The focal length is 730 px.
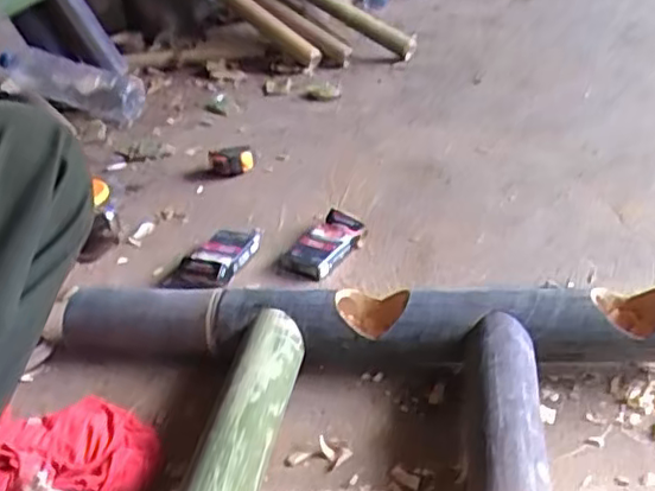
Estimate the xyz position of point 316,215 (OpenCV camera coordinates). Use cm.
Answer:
(-1.5, -4.1, 99.0)

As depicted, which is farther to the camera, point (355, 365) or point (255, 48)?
point (255, 48)

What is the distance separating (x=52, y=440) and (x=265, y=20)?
1.015 m

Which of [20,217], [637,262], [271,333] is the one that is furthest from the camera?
[637,262]

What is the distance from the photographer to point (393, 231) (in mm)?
942

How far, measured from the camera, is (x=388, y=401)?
2.291ft

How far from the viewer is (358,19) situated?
1443 millimetres

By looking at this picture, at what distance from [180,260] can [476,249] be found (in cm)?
36.4

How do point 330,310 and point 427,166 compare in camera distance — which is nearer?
point 330,310

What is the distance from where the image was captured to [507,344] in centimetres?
64.5

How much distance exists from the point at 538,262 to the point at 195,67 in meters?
0.885

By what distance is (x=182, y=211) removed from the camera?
1032 millimetres

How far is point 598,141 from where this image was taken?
1.104 m

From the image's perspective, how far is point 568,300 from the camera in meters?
0.677

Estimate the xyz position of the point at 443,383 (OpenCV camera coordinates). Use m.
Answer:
(0.111, 0.133, 0.708)

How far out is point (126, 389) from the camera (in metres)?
0.747

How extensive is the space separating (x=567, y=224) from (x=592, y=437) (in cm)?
37.1

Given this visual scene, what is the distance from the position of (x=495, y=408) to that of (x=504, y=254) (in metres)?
0.349

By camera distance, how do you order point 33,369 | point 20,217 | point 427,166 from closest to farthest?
point 20,217
point 33,369
point 427,166

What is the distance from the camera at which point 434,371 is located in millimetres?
712

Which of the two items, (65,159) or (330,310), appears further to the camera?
(330,310)

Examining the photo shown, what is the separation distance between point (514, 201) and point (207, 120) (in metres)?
0.600

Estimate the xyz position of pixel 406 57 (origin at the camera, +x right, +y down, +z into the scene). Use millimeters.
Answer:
(156, -373, 1458)
